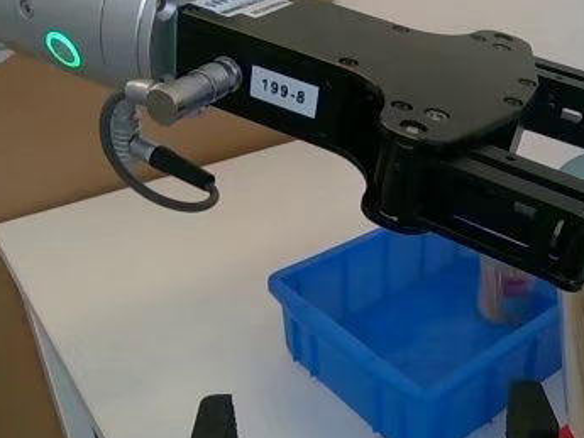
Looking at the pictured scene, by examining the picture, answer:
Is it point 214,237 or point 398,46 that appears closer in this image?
point 398,46

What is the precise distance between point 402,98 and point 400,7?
68.8 cm

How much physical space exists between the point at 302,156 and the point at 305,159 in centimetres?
1.2

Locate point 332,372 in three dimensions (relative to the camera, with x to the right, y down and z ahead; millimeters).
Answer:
(30, 111, 483)

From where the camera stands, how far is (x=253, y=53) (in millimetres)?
177

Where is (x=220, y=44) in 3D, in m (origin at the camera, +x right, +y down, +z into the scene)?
(-0.019, -0.047, 0.181)

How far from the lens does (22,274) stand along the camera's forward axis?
66.8cm

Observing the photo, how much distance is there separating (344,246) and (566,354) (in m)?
0.362

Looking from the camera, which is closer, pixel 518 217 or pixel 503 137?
pixel 518 217

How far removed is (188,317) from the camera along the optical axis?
1.938ft

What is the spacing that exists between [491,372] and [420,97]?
0.326 metres

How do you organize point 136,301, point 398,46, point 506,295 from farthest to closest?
1. point 136,301
2. point 506,295
3. point 398,46

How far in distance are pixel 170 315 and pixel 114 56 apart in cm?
42.9

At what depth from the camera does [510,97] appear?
0.163 meters

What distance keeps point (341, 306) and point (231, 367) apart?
0.103 metres

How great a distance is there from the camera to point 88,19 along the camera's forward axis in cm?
18.8

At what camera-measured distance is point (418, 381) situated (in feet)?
1.651

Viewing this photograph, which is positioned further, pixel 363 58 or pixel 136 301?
pixel 136 301

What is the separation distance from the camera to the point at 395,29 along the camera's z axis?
0.195 m

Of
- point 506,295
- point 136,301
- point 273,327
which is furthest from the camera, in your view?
point 136,301

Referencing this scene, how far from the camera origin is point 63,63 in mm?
204

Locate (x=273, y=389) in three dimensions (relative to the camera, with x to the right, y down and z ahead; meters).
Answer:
(-0.013, 0.128, 0.508)

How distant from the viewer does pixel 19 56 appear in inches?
27.40
